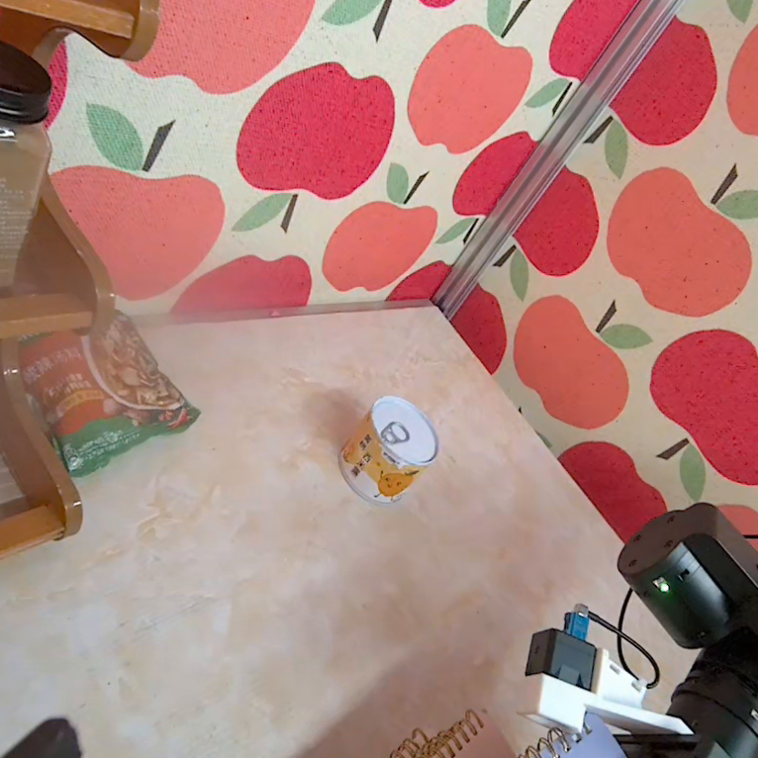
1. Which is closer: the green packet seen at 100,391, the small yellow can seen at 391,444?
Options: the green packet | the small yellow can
the green packet
